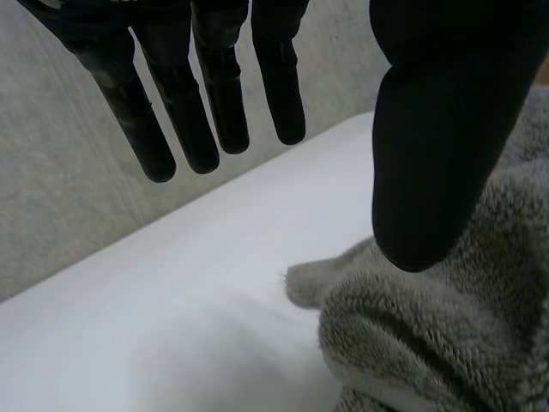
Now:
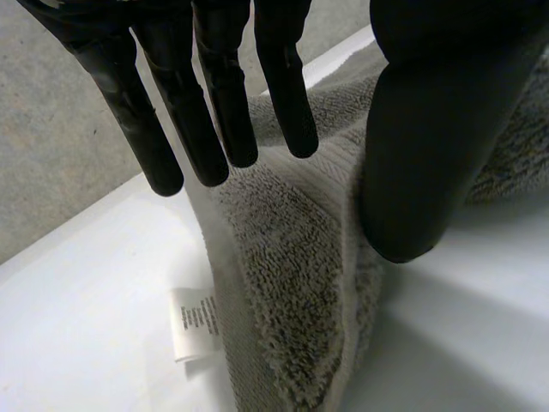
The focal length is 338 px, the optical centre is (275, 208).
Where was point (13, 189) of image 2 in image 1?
out of view
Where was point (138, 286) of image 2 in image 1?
out of view
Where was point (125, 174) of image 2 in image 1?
[20, 285]
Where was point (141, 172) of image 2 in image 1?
[39, 284]
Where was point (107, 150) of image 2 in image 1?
[0, 258]
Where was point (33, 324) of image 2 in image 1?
out of view
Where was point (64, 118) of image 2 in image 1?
out of view
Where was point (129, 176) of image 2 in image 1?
[25, 287]
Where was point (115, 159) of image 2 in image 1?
[9, 267]
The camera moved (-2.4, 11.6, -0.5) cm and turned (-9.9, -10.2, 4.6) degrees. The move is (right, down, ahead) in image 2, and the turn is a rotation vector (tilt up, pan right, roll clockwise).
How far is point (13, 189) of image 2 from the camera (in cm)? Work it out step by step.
Match in image 1: out of view, so can't triangulate
Depth: about 55.1 cm
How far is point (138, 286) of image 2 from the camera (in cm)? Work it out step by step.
Match in image 1: out of view, so can't triangulate
Depth: about 22.9 cm
